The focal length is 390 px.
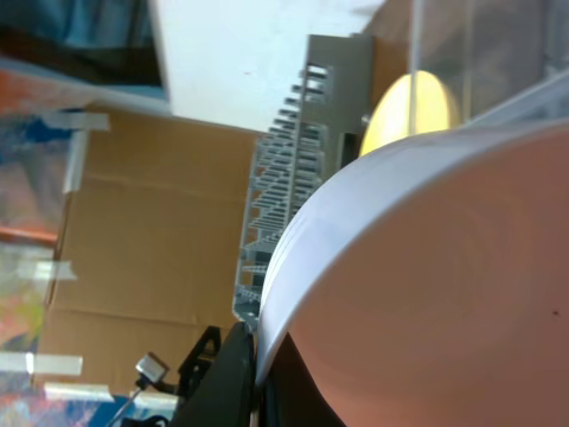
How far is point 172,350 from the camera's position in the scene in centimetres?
108.4

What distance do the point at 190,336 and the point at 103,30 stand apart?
0.901 meters

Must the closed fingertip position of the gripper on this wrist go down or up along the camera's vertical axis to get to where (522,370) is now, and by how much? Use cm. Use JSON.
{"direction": "down", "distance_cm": 2.2}

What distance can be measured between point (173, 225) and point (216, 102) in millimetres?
371

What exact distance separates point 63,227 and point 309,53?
2.834ft

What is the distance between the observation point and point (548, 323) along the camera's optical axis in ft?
0.462

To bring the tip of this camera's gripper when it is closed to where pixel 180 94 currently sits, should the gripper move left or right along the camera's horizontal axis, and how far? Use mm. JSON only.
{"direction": "left", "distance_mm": 265}

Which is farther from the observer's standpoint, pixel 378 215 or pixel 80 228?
pixel 80 228

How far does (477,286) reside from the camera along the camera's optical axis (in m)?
0.143

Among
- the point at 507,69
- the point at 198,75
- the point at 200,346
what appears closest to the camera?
the point at 507,69

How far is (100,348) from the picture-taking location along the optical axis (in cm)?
104.3

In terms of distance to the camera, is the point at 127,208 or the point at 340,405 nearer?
the point at 340,405

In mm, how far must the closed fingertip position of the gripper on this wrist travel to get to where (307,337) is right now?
40

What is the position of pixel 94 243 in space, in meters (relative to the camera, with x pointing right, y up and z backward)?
(-0.543, -0.086, -1.056)

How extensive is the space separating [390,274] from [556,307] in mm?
58

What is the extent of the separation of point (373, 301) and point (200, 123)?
1083 millimetres

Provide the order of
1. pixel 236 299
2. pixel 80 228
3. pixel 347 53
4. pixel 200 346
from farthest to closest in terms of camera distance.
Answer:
1. pixel 80 228
2. pixel 236 299
3. pixel 347 53
4. pixel 200 346

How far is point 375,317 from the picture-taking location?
0.461 feet

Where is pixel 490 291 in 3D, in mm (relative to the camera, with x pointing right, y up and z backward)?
(73, -28, -143)

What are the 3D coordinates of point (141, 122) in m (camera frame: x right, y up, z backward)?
(-0.422, 0.268, -1.102)

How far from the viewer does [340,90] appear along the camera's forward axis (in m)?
0.570

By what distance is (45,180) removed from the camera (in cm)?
104.7

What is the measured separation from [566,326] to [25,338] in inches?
48.32

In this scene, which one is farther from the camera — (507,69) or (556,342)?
(507,69)

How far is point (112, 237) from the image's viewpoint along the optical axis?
1.066m

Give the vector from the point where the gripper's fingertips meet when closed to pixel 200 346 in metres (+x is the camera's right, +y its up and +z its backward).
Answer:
(-0.112, -0.156, -0.446)

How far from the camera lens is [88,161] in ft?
3.509
